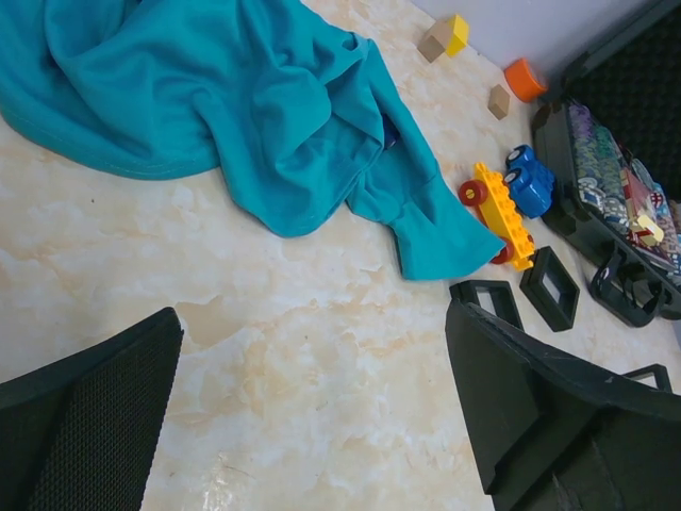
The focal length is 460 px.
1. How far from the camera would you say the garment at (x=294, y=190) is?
30.9 centimeters.
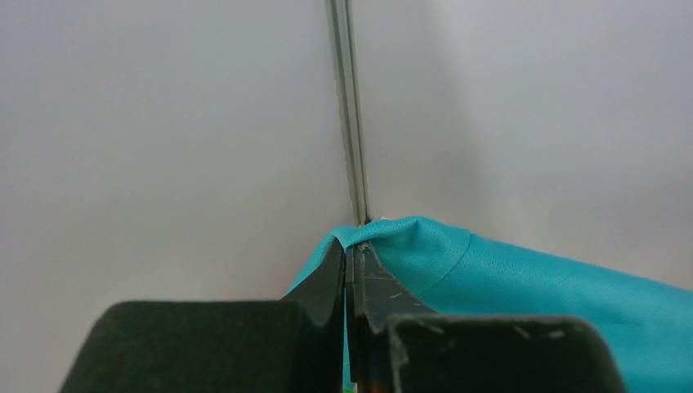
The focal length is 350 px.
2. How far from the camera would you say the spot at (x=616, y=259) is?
65.1 centimeters.
